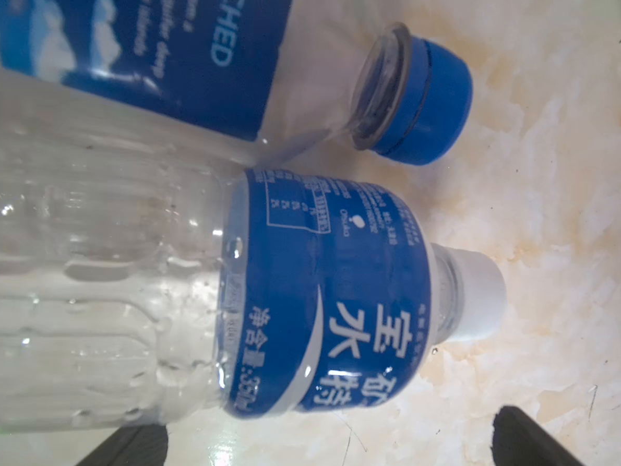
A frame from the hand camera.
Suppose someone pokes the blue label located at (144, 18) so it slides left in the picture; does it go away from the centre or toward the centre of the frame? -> Away from the centre.
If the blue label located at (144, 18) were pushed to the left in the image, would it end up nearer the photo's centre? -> No.
